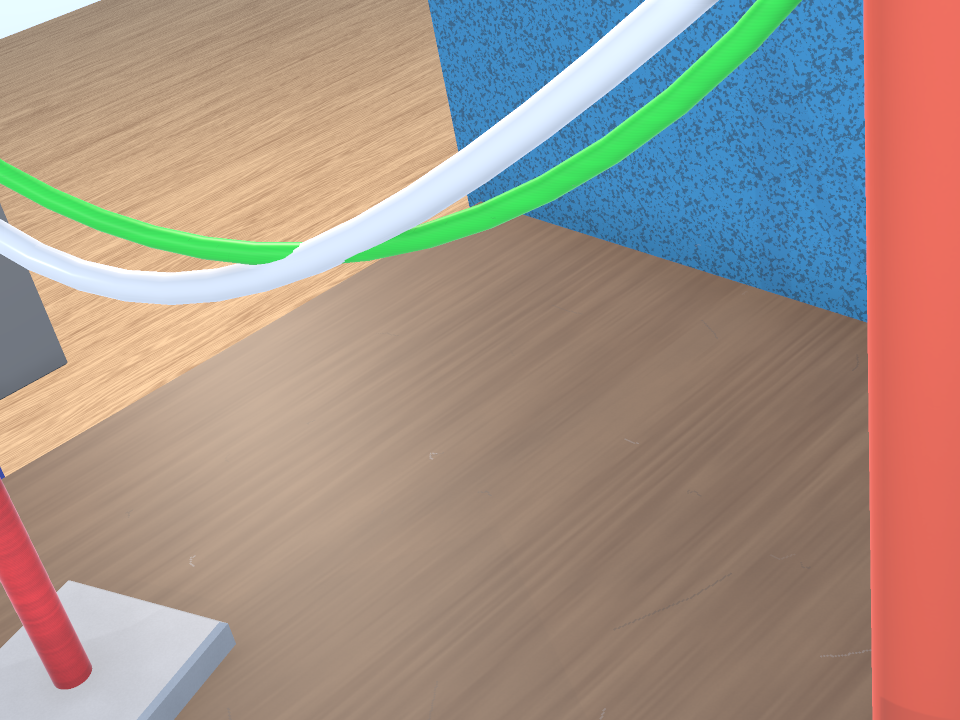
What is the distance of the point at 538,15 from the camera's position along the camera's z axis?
655mm

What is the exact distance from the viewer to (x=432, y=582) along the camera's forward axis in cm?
49.6

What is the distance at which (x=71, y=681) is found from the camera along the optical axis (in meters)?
0.46

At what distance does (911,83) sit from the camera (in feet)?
0.62

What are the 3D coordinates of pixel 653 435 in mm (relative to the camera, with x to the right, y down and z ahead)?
(75, 33, 550)

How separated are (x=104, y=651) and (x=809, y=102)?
1.216 ft

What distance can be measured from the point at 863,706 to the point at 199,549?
27.8cm

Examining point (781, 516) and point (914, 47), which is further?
point (781, 516)

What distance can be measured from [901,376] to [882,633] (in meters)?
0.07

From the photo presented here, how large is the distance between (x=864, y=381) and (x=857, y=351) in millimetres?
24

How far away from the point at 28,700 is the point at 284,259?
25.6 centimetres

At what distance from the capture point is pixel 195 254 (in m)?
0.30

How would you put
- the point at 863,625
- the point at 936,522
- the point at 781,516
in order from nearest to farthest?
1. the point at 936,522
2. the point at 863,625
3. the point at 781,516

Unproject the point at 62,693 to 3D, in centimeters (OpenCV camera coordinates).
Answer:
(-15.2, 12.1, 46.0)

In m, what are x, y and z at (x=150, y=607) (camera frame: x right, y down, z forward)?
(-0.128, 0.096, 0.491)

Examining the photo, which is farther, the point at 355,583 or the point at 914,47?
the point at 355,583

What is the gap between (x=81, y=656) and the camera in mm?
460

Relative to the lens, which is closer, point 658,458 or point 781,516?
point 781,516

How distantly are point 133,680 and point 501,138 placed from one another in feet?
0.98

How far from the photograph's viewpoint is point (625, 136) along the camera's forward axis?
229 millimetres

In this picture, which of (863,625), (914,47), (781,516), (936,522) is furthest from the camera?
(781,516)

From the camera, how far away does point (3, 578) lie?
432mm

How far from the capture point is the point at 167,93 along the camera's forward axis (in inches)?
148.59
